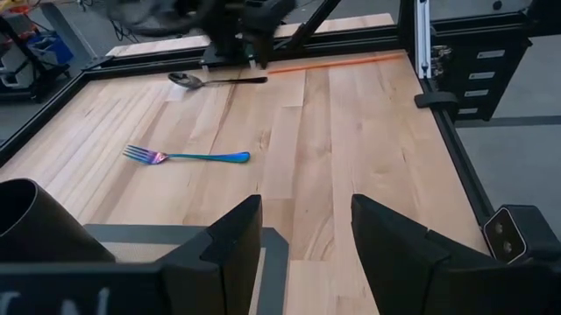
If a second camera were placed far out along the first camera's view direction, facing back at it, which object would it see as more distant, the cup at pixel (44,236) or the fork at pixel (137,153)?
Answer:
the cup
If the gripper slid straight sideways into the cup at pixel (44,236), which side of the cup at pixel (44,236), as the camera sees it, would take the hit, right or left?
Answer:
right
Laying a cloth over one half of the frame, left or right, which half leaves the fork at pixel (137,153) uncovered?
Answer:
right
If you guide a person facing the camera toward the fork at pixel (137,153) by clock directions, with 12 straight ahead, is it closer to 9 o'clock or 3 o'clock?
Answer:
3 o'clock
